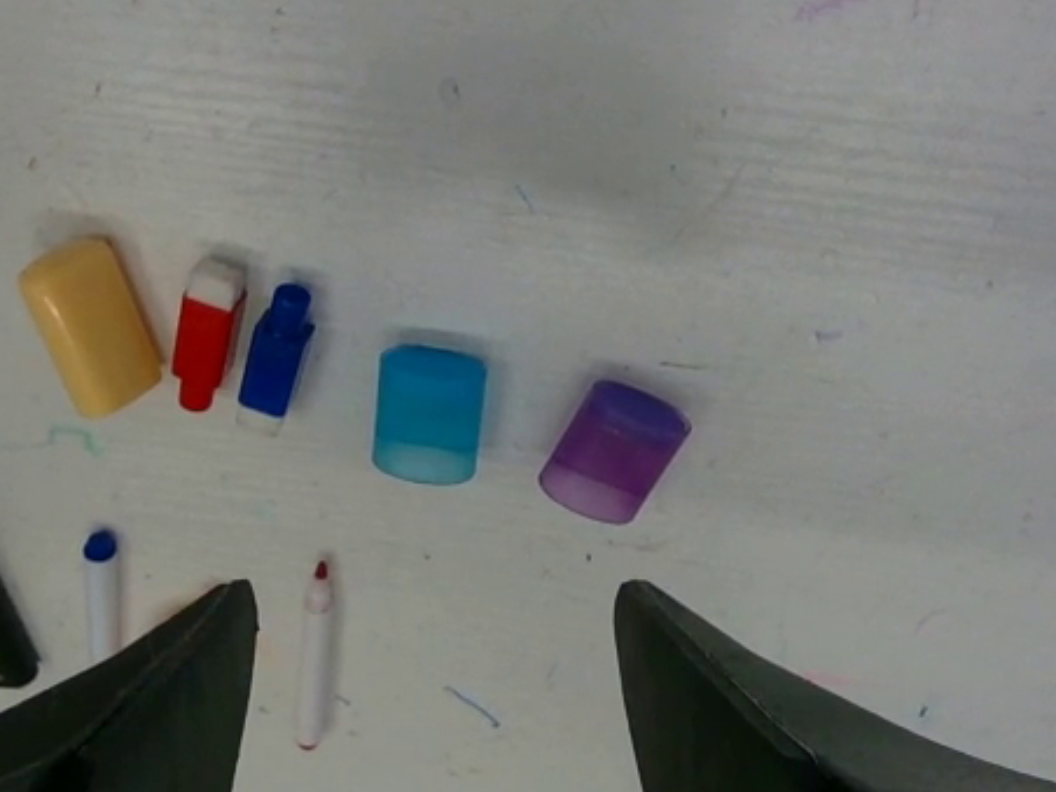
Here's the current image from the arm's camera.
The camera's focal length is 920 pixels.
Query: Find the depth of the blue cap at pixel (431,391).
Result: 21.8cm
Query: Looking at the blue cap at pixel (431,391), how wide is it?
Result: 2.6cm
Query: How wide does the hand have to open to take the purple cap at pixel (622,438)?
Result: 2.5cm
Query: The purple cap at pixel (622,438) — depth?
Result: 21.5cm
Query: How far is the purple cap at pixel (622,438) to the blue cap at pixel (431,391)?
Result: 4.6cm
